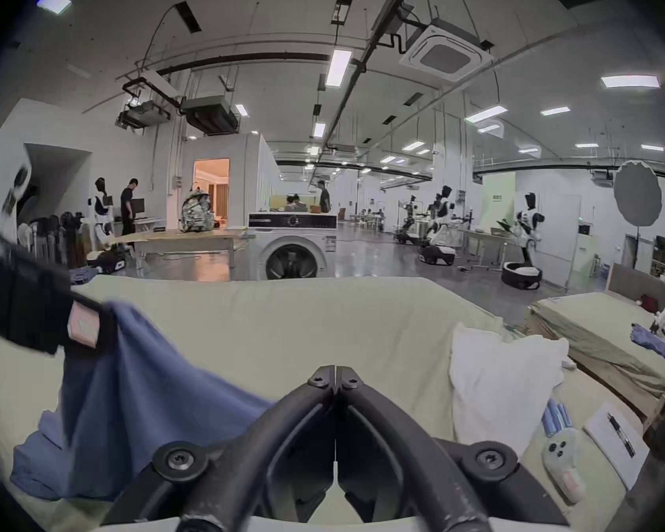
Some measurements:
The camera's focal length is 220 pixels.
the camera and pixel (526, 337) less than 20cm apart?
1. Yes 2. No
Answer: 2.
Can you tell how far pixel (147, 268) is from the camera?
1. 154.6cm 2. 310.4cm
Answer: 2.
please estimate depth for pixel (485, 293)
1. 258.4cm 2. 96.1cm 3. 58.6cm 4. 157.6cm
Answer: 1.
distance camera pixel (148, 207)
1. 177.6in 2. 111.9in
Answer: 1.
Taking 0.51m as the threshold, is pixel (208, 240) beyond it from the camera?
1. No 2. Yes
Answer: 2.
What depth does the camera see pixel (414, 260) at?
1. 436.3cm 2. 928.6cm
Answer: 1.
